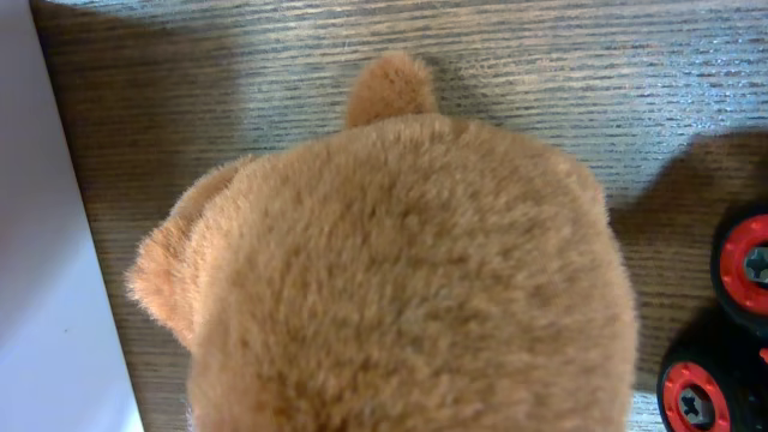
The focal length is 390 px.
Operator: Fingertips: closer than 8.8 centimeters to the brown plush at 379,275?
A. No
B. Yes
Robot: B
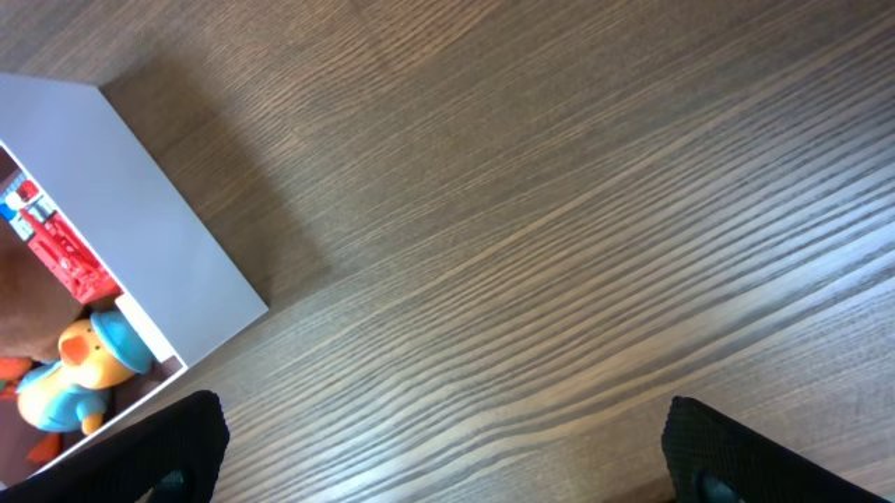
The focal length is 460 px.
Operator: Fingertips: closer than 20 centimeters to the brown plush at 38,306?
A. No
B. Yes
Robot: A
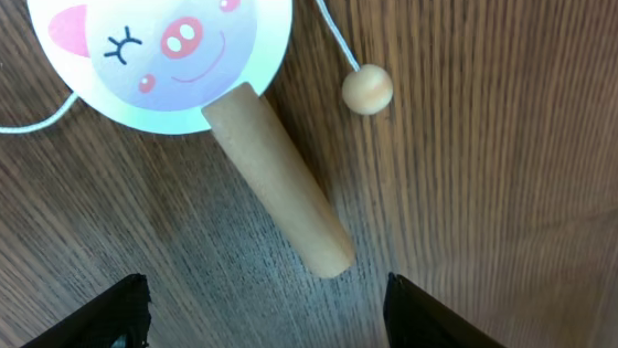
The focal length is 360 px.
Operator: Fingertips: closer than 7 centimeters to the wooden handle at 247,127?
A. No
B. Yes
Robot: B
